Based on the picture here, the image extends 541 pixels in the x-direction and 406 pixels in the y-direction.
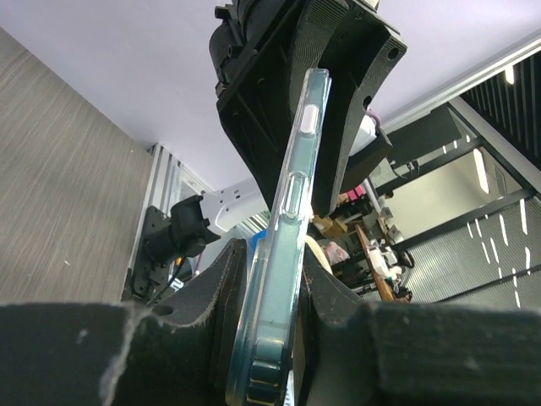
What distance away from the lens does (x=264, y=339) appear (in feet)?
0.257

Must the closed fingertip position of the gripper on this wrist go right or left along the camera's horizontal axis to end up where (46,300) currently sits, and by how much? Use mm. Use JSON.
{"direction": "left", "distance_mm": 271}

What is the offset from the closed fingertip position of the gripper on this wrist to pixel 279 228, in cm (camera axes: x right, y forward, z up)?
(0.6, -5.5, 1.1)

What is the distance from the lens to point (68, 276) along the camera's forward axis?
0.439 m

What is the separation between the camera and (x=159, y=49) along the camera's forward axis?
0.644 m

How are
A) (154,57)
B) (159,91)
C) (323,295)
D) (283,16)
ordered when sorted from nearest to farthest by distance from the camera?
(323,295) < (283,16) < (154,57) < (159,91)

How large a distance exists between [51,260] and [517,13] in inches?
37.00

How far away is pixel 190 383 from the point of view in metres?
0.061

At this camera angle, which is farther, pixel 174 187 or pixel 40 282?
pixel 174 187

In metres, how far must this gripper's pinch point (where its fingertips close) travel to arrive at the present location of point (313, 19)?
0.111

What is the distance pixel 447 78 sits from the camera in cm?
75.2

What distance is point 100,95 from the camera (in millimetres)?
670

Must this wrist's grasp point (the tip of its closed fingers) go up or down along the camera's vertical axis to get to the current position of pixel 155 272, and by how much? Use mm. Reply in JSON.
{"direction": "down", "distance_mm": 99}

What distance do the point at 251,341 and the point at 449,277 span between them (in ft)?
14.540

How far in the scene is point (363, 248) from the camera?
314.1cm

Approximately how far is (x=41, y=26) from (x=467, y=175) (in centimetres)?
482.6

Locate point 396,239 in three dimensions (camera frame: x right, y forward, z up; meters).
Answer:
(1.685, 4.471, -0.471)

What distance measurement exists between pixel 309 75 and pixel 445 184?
490.2cm

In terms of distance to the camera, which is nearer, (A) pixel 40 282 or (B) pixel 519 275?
(A) pixel 40 282

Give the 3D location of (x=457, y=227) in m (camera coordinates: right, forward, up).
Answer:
(2.314, 4.088, -0.286)

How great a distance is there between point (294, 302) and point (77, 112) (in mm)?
640

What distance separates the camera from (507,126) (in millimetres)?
4075

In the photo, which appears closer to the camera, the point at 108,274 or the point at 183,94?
the point at 108,274

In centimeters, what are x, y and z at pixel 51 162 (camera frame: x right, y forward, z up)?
(-32.9, 49.1, 6.3)

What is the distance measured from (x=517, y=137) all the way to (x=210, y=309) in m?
5.008

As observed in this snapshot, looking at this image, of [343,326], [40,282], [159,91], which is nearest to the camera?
[343,326]

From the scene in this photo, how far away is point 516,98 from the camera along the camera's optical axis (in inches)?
149.14
